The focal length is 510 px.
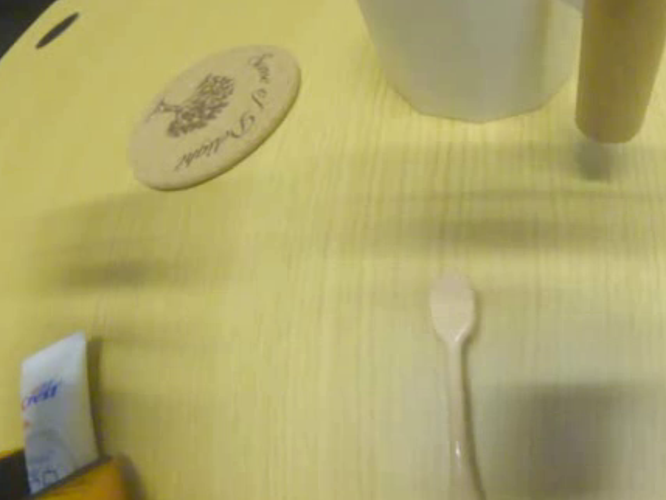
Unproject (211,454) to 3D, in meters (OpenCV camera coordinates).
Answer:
(-0.047, 0.077, 0.167)

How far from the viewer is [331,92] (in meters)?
0.22

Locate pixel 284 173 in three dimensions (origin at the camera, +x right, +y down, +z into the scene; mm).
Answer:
(-20, -36, 206)

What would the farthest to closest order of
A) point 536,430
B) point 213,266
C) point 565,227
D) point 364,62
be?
point 364,62, point 213,266, point 565,227, point 536,430

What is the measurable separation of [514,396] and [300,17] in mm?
247

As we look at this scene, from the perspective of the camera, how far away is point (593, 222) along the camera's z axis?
15.6 centimetres

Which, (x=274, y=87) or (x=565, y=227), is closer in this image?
(x=565, y=227)

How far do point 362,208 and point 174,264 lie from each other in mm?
81

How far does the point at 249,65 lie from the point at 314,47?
3.3 centimetres

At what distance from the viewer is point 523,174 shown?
0.17 meters

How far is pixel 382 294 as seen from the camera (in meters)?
0.17

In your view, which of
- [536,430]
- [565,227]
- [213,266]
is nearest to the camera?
[536,430]

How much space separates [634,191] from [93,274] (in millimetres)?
229

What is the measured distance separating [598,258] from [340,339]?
9.0 cm

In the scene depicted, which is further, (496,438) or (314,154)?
(314,154)

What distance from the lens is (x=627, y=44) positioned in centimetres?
9.9

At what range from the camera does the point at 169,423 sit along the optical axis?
0.18 meters

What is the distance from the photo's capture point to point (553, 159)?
0.564ft

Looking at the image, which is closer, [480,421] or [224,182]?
[480,421]

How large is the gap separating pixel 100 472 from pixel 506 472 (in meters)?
0.15

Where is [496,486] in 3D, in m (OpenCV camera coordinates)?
(0.046, 0.078, 0.129)

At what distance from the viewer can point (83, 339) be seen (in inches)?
7.99

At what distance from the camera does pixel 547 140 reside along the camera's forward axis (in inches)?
6.94
